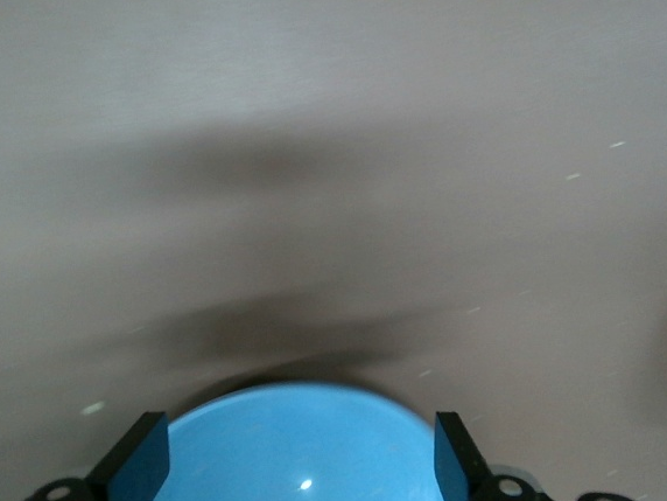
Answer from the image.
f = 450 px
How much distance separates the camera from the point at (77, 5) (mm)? About 186 millimetres
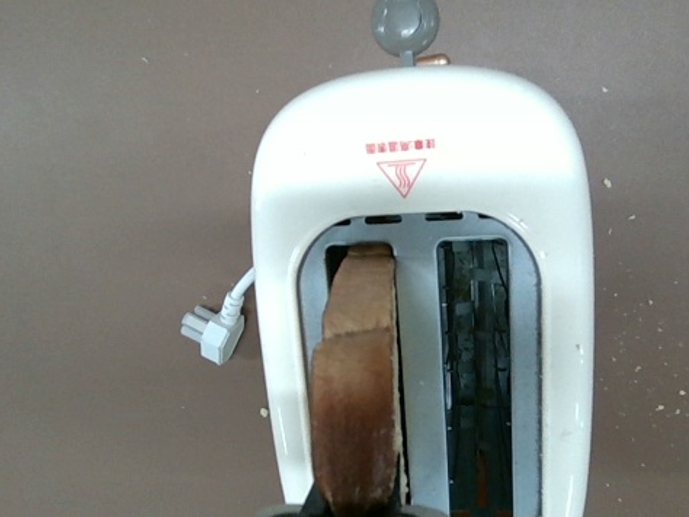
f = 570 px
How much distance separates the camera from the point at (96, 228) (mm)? About 408 millimetres
